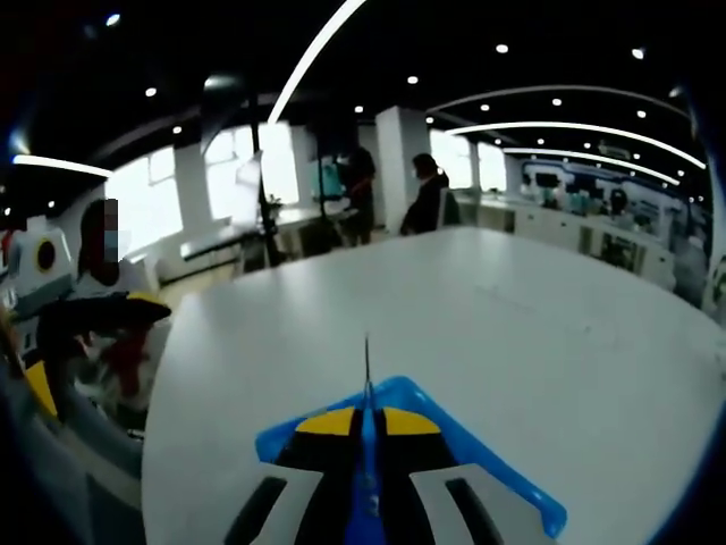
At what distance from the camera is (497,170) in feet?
15.516

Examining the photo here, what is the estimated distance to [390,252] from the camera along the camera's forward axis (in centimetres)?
70.5

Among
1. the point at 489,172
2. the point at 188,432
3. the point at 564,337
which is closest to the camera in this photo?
the point at 188,432

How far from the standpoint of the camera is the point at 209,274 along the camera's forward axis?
3262mm

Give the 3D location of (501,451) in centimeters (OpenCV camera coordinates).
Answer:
(11.5, 13.5, 14.5)

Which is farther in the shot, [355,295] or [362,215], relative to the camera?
[362,215]

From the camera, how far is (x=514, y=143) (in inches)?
166.02

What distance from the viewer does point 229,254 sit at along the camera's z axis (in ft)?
11.331

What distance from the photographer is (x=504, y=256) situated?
2.019 feet

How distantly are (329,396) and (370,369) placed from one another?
5.9cm

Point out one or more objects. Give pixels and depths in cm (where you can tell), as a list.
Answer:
- blue container (511,483)
- tweezers (365,361): 27.9 cm

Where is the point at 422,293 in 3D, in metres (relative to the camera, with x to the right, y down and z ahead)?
(0.105, 0.005, 0.438)

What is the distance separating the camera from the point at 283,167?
338.4 centimetres

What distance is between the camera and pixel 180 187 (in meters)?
2.637

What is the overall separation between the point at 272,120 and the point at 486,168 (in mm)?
4610

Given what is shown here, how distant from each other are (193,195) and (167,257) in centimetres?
107.3

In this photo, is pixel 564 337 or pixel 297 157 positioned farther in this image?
pixel 297 157

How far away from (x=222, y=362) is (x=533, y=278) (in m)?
0.625
